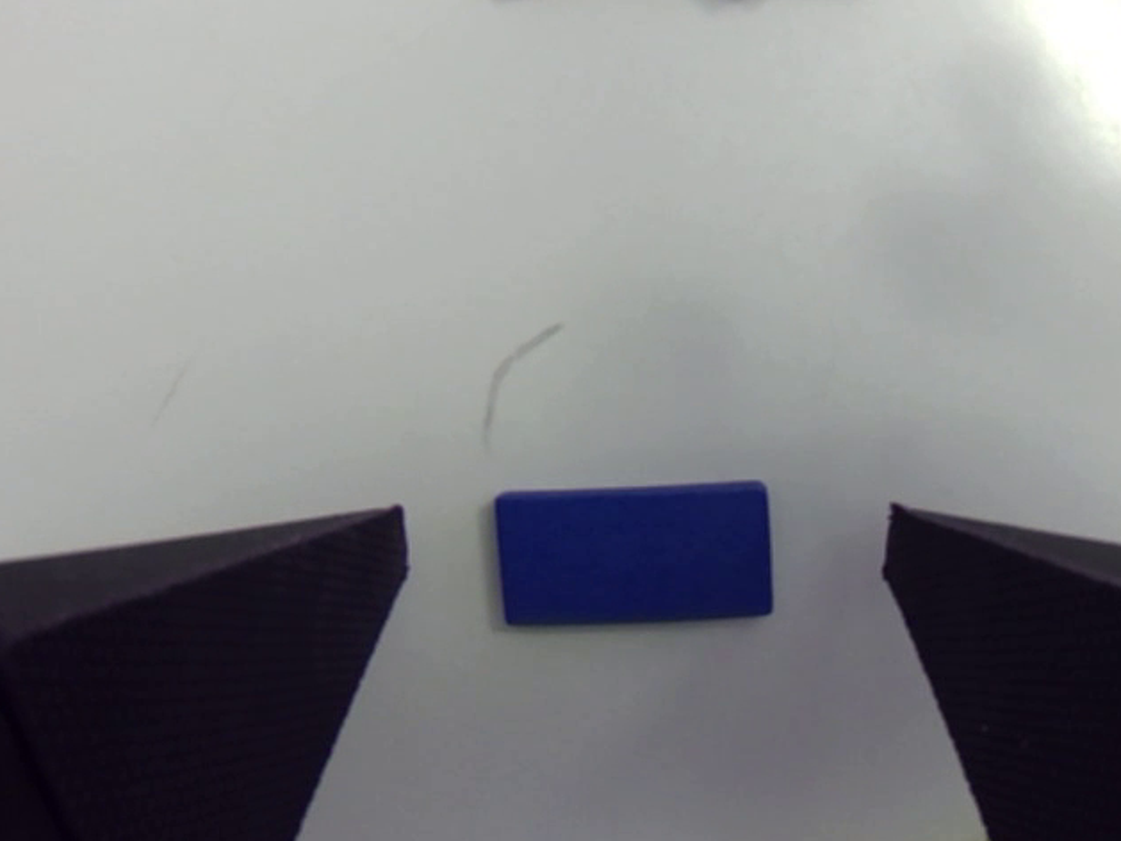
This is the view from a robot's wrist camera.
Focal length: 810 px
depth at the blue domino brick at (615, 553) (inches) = 4.8
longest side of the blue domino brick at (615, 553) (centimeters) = 4.2
